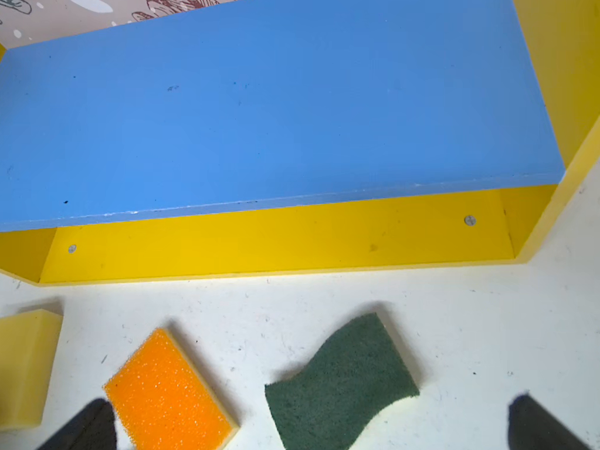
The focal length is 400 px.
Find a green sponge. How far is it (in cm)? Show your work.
Pixel: (353, 378)
Edges: (281, 440), (396, 349)
Apparent size = √((396 - 281)² + (440 - 349)²) = 147 px
Actual size ≈ 11.0 cm
Depth = focal length × actual size / apparent size = 400 × 11.0 / 147 = 29.9 cm
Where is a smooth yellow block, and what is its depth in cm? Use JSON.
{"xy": [9, 373], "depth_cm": 37.6}
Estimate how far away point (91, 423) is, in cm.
8.4
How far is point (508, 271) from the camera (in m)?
0.340
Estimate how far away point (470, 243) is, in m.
0.348
